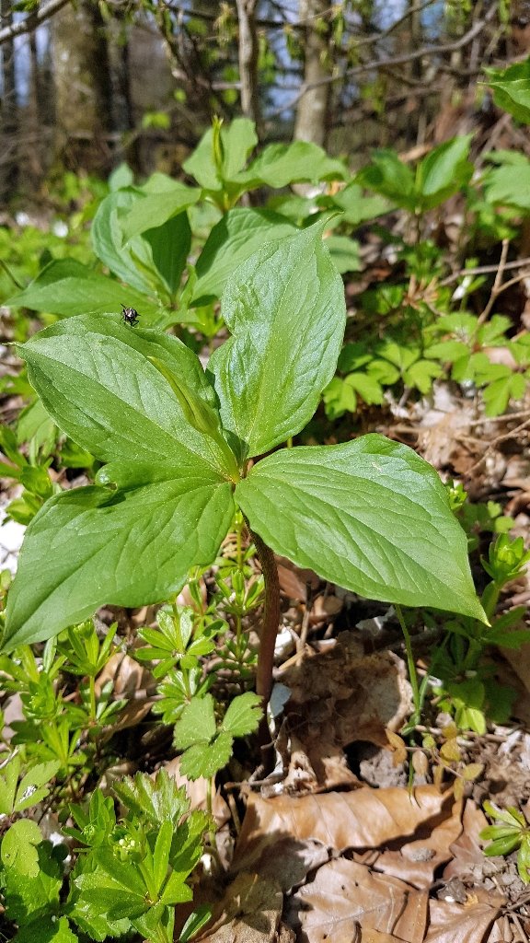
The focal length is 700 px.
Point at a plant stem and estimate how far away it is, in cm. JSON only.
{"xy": [266, 644], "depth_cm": 27.5}
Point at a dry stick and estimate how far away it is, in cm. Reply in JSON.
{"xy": [495, 283], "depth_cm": 44.4}
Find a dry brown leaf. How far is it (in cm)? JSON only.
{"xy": [337, 821], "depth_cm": 28.6}
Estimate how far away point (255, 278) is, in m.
0.259
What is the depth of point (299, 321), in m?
0.247
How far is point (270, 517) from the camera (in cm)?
21.7
